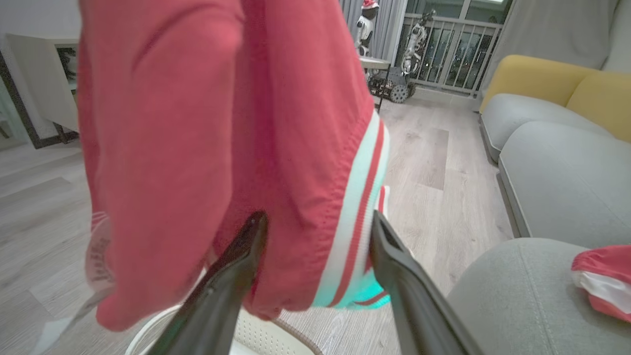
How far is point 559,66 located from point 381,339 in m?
2.793

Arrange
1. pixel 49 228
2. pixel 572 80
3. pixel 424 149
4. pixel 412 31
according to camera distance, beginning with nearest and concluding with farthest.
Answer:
pixel 49 228 → pixel 424 149 → pixel 572 80 → pixel 412 31

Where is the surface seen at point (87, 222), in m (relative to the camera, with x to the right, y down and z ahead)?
(-0.771, 0.153, 0.818)

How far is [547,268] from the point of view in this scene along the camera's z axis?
0.371 meters

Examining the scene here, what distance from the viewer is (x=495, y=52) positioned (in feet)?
9.590

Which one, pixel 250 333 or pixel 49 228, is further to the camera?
pixel 49 228

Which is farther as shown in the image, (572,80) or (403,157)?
(572,80)

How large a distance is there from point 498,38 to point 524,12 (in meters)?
0.347

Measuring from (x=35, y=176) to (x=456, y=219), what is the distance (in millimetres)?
1824

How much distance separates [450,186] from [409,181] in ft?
0.709

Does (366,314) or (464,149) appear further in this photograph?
(464,149)

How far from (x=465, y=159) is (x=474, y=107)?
6.503ft

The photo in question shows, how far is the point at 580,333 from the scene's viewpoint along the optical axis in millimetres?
274

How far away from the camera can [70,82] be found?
100.5cm

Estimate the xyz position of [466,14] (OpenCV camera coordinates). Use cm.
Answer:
(192.1, -207.7, 312.5)

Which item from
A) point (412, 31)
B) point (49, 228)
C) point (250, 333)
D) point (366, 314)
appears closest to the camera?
point (250, 333)

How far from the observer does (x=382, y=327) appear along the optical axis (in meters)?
0.622

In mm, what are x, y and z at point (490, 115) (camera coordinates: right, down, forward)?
(1455, -515, 2052)

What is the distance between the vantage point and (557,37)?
2479 mm

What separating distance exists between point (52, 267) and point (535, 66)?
330.8 cm

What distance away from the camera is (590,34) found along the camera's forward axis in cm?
231.7

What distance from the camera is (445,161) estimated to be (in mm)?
1614

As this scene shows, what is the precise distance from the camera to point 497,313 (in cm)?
35.3
